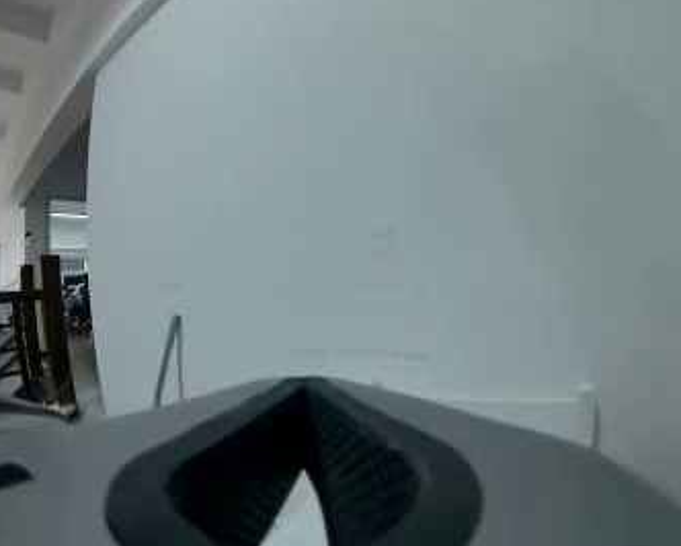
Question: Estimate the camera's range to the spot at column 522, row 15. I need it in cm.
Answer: Looks like 34.7 centimetres.

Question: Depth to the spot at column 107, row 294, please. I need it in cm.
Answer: 101.0 centimetres from the camera.

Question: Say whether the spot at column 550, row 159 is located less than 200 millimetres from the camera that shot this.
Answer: Nope

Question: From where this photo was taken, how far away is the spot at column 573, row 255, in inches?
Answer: 14.7 inches from the camera.

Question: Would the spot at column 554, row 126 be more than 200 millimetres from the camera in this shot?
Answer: Yep

